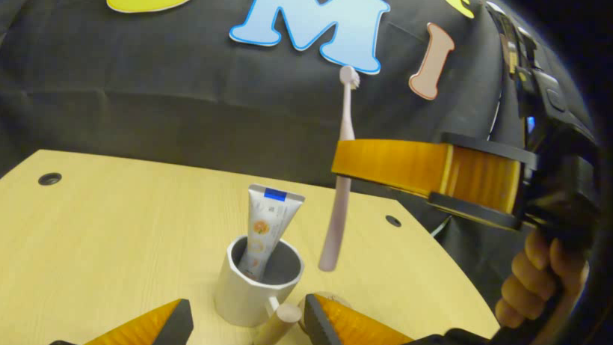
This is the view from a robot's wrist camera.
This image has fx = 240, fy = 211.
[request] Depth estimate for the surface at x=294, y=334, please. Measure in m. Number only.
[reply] 0.244
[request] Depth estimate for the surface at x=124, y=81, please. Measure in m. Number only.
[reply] 0.434
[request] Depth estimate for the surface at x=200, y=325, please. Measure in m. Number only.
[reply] 0.207
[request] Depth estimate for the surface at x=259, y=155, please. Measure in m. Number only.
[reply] 0.653
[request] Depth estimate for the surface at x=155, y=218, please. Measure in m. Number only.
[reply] 0.351
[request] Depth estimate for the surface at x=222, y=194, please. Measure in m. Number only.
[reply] 0.511
